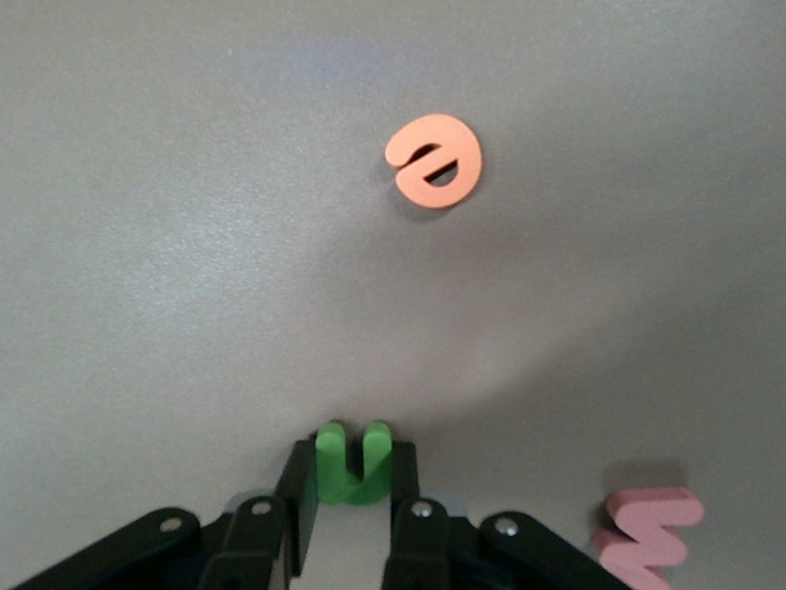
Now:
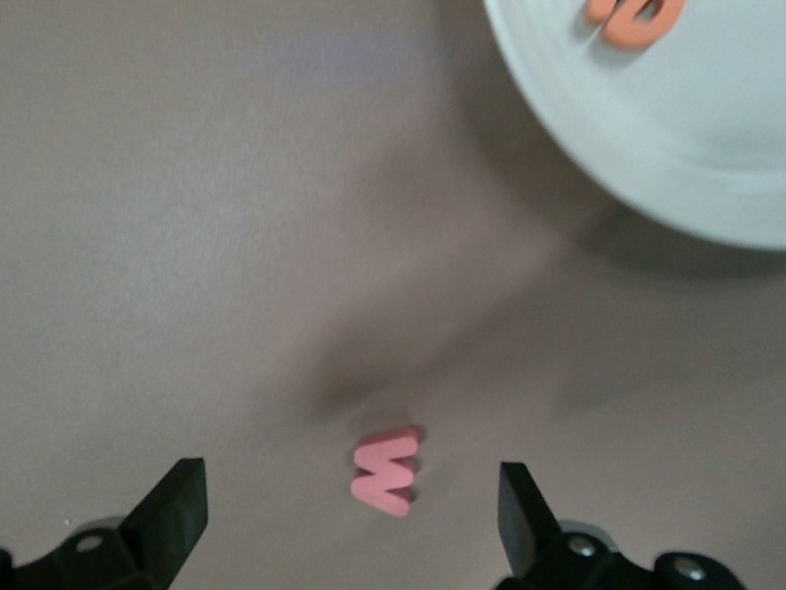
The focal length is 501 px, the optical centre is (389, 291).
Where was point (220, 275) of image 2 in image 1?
[497, 257]
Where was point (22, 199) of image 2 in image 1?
[273, 126]
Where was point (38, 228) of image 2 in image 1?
[281, 165]
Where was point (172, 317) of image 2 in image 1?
[419, 300]
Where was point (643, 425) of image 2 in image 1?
out of view
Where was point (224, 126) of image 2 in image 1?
[550, 79]
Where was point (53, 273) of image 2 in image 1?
[284, 222]
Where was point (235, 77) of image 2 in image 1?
[578, 24]
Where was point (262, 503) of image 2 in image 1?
hidden
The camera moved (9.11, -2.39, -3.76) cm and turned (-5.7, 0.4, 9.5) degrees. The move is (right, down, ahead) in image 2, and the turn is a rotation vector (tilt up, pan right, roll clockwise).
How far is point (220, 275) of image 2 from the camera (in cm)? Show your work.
Same point in image 1: (497, 257)
Lens distortion: small
Corrected for the turn = (497, 257) rotated by (5.7, -0.4, -9.5) degrees = (483, 189)
Shift in x = 483 − 220 = 263 px
Pixels from centre = 483 − 389 = 94 px
Depth = (focal length × move right − pixels from centre × move ahead) / shift = (501 × 9.11 − 94 × (-3.76)) / 263 = (4564.11 − (-353.44)) / 263 = 4917.55 / 263 = 18.7 cm
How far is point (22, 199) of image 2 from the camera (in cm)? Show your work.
Same point in image 1: (273, 126)
Lens distortion: small
Corrected for the turn = (273, 126) rotated by (5.7, -0.4, -9.5) degrees = (234, 92)
Shift in x = 234 − 22 = 212 px
Pixels from centre = 234 − 389 = -155 px
Depth = (focal length × move right − pixels from centre × move ahead) / shift = (501 × 9.11 − (-155) × (-3.76)) / 212 = (4564.11 − 582.8) / 212 = 3981.31 / 212 = 18.8 cm
